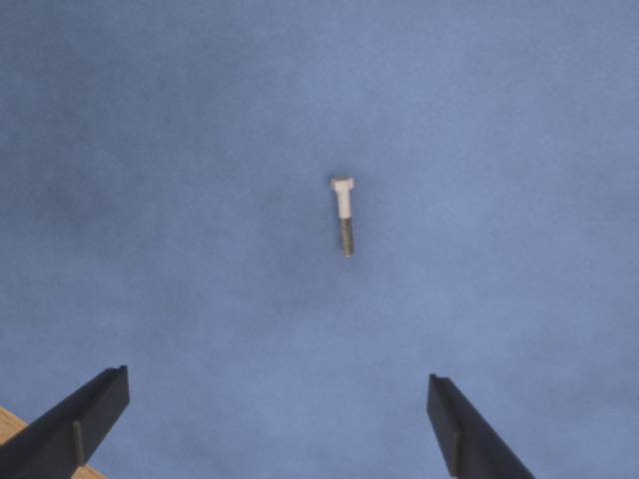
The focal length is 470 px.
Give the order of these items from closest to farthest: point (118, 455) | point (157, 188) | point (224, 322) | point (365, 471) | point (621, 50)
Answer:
1. point (621, 50)
2. point (157, 188)
3. point (224, 322)
4. point (365, 471)
5. point (118, 455)

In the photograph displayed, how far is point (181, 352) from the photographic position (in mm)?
201

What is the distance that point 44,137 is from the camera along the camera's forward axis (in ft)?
0.540

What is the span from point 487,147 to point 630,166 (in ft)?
0.136

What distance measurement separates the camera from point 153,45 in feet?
0.474

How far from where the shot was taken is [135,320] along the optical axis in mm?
196

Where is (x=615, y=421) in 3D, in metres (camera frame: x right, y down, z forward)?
(0.114, 0.070, 0.181)

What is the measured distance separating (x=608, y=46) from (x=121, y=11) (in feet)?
0.456

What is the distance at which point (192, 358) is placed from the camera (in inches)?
7.92

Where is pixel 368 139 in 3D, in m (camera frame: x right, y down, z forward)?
(0.015, -0.031, 0.147)

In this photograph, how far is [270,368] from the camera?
0.197 metres

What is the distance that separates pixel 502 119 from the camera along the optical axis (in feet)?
0.453

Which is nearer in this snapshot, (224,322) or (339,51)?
(339,51)

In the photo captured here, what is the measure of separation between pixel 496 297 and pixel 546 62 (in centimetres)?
7.8

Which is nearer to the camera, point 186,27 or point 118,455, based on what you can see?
point 186,27

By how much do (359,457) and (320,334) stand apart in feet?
0.228

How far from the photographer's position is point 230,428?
0.713 ft
